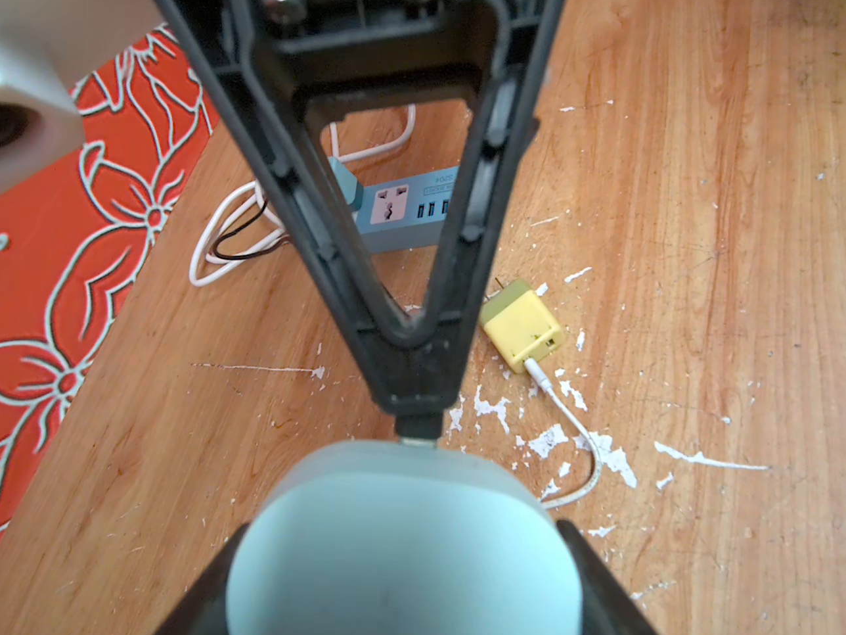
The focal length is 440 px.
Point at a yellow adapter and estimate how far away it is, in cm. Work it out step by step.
Position in the image: (522, 328)
Edge pixels: (495, 293), (544, 358)
Span in pixels = √((544 − 495)² + (358 − 293)²) = 81 px
True span ≈ 5.0 cm
Distance from the camera = focal length × true span ÷ span in pixels = 440 × 5.0 ÷ 81 = 27.2 cm
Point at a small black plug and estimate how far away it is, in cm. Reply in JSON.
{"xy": [414, 427], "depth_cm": 8.6}
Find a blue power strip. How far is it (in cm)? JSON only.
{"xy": [403, 214], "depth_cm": 36.8}
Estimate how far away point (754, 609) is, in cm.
20.4
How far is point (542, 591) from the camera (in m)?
0.069
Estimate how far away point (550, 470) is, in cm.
26.7
